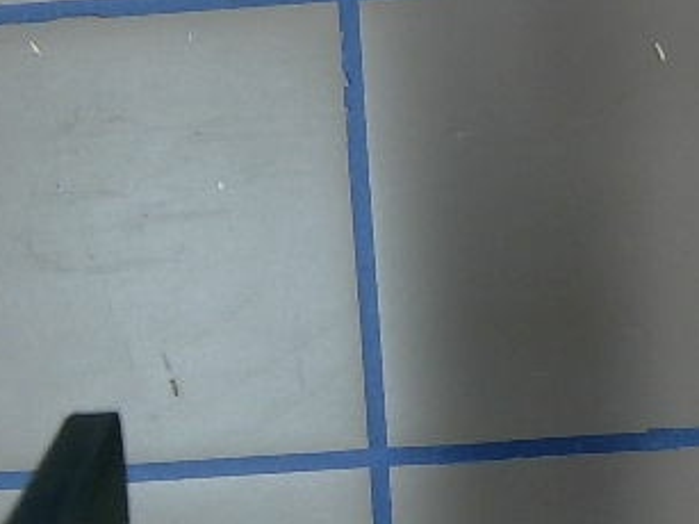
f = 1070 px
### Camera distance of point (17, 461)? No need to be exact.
57 cm

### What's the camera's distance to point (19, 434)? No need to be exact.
57 cm

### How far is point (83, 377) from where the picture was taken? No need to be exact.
56 cm

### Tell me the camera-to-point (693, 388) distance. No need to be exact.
55 cm

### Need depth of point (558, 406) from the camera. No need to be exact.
55 cm

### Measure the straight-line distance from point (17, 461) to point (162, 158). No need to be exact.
18 cm

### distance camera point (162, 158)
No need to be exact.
53 cm

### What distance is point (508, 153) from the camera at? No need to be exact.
52 cm

